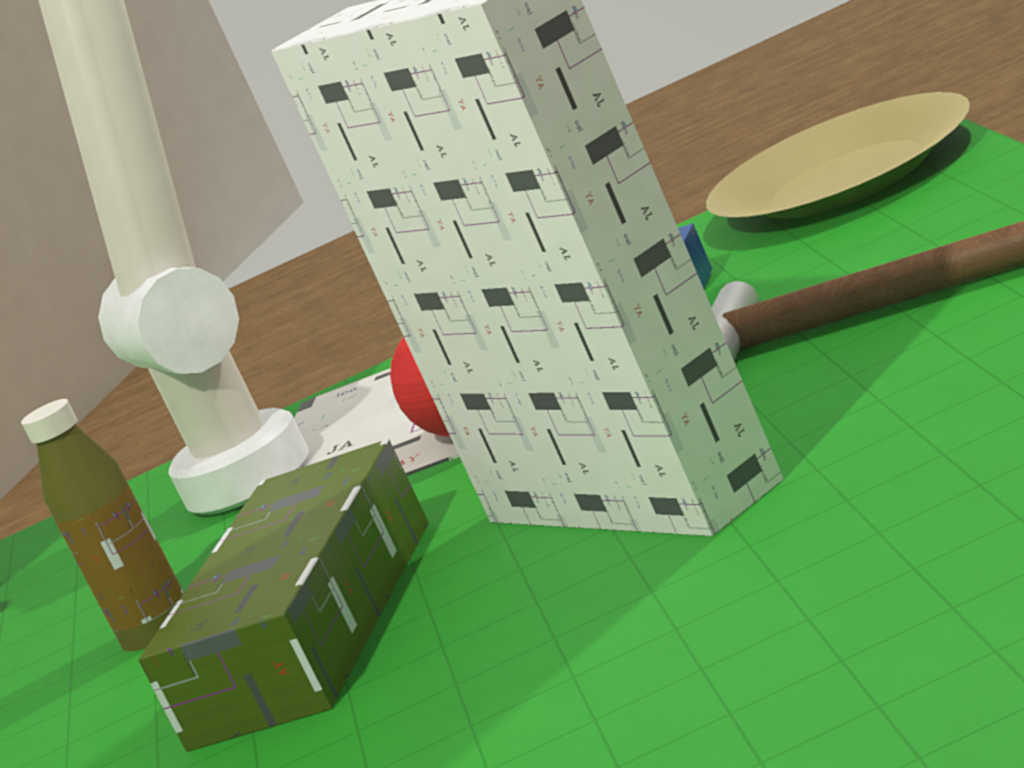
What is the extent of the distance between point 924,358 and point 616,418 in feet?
0.673

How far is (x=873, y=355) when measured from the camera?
1396mm

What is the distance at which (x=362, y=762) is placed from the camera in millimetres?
1176

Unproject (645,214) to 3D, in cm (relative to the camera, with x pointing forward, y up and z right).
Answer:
(122.5, 8.6, 6.7)

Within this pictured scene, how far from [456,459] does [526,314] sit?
282 mm

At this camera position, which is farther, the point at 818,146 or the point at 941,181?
the point at 818,146

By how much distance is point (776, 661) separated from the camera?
3.577 ft

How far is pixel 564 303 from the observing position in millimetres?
1240

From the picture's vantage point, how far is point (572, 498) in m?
1.328

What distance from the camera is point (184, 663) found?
1.257 metres

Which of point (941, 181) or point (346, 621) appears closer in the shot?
point (346, 621)

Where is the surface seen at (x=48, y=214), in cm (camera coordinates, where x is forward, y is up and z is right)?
(563.8, 39.4, -107.8)

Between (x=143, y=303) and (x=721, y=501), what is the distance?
1.609ft

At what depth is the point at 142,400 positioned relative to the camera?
546.8cm

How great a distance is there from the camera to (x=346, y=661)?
4.211 feet

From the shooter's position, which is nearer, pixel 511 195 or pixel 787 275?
pixel 511 195

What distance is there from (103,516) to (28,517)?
3622 mm
